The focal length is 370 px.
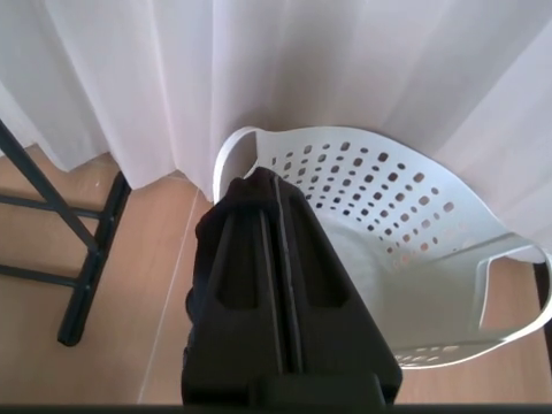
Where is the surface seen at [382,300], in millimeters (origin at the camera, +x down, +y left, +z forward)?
(194, -218, 802)

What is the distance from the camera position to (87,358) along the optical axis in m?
0.72

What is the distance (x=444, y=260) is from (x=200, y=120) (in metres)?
0.50

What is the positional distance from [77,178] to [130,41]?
1.538ft

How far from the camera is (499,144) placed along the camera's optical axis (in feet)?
2.06

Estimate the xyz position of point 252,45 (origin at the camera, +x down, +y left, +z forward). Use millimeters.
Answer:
(-229, 34, 531)

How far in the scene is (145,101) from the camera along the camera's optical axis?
68.7 cm

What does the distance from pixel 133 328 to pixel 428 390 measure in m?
0.62

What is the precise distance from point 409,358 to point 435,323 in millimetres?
102

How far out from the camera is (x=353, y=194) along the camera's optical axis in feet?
2.67

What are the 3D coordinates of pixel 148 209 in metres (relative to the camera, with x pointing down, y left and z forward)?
(0.007, 0.312, 0.899)

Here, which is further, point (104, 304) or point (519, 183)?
point (104, 304)

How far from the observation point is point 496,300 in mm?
921

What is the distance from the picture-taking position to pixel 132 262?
2.731 ft

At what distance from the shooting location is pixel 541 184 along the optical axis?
2.237 feet

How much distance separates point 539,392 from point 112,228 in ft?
3.26

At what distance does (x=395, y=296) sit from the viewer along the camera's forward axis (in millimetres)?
788

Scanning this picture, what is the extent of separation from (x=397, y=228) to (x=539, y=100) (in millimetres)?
341

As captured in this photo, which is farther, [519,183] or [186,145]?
[186,145]

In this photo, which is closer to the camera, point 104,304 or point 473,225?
point 473,225

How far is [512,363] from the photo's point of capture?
857mm

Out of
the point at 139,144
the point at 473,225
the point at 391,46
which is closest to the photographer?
the point at 391,46

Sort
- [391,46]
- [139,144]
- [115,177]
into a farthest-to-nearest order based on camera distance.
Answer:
[115,177] → [139,144] → [391,46]
